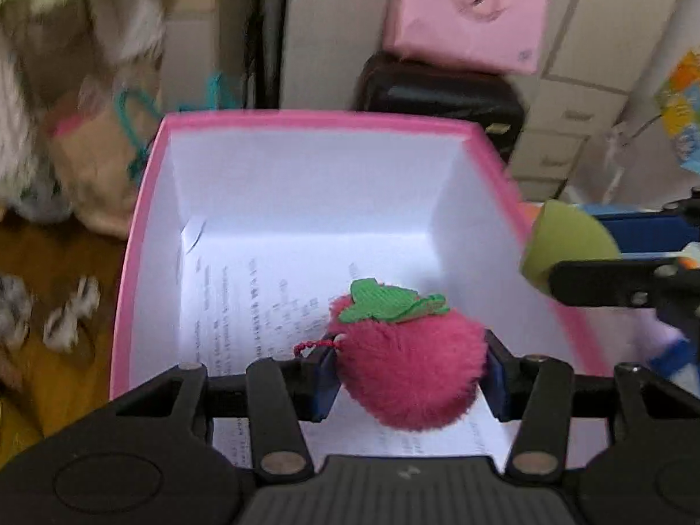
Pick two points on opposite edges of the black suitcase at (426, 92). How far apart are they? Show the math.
Physical span ≈ 36.9 cm
Endpoints: (362, 70), (524, 126)
Span in the image = √((524 - 362)² + (126 - 70)²) = 171 px
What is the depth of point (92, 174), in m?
0.71
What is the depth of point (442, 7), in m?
0.76
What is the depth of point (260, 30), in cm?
100.4
